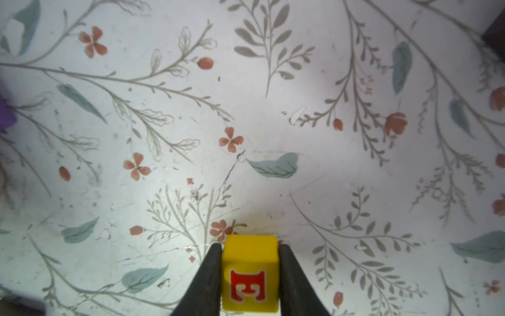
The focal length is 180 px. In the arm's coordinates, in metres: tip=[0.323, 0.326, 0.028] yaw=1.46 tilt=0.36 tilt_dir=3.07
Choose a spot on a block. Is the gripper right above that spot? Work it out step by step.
Block: pixel (250, 258)
Where the gripper would land: (251, 256)
Offset right in the picture ≈ -0.001 m
Offset up in the picture ≈ 0.007 m
Picture right, in the arm's axes = (cos(yaw), sin(yaw)) = (cos(1.46), sin(1.46)) = (0.111, 0.994)
Picture up, in the arm's axes = (-sin(yaw), cos(yaw)) = (-0.994, 0.111)
Move = offset right · picture right + offset up · picture up = -0.001 · (0.111, 0.994) + 0.007 · (-0.994, 0.111) = (-0.007, 0.000) m
New position = tip + move = (0.323, 0.326) + (-0.007, 0.000) = (0.316, 0.326) m
Distance to move = √((-0.007)² + 0.000²) = 0.007 m
Lined up (within 0.02 m)? 0.007 < 0.02, so yes
